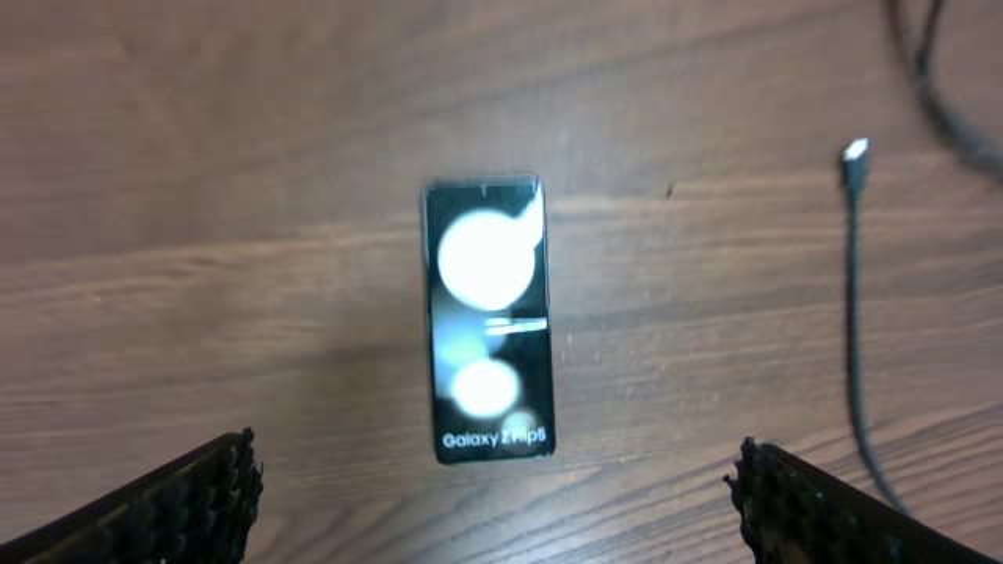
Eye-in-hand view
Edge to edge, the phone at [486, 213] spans 0.070 m.
